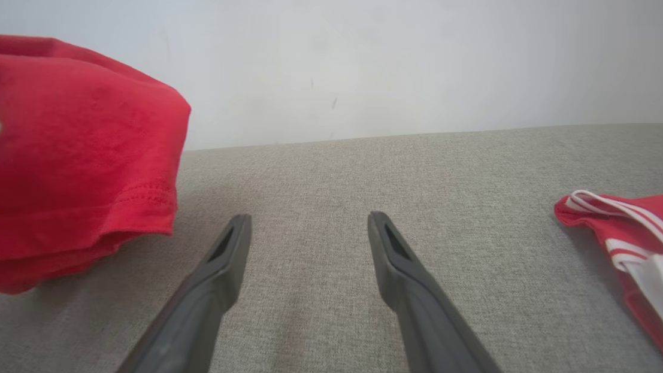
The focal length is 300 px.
Looking through the camera, the garment at (74, 156) is about thirteen centimetres away.
The camera is separated from the pale wall at (355, 48) by forty-five centimetres.
Out of point (339, 330) and point (374, 188), the one further from the camera is point (374, 188).
Point (225, 169) has a depth from the camera of thirty-one centimetres.
The camera sees point (505, 81) at a depth of forty-four centimetres.
The range from the camera to point (312, 276) is seventeen centimetres.
The range from the camera to point (430, 69) is forty-five centimetres.
